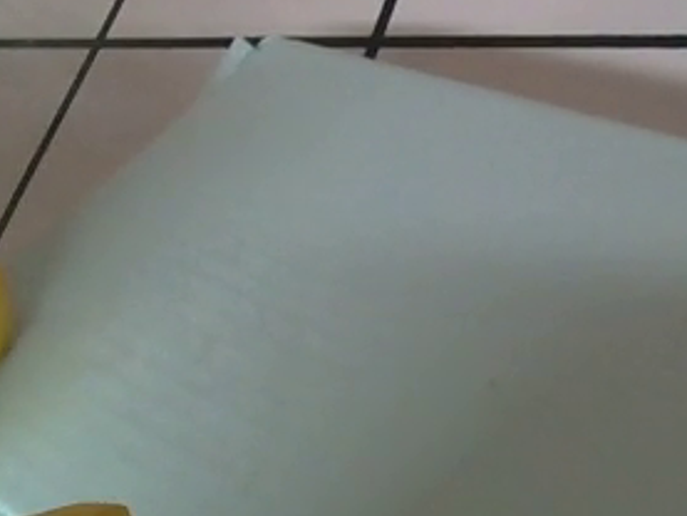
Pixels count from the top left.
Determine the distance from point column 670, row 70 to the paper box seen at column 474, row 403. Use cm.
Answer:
Estimated: 11.4 centimetres.
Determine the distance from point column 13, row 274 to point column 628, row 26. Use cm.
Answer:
Estimated: 14.2 centimetres.
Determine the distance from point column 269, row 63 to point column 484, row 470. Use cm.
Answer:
Estimated: 10.3 centimetres.
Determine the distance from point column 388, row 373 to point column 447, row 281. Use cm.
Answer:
Estimated: 1.7 centimetres.
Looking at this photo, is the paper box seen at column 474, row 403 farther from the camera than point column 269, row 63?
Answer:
No
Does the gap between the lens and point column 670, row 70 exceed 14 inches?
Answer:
No
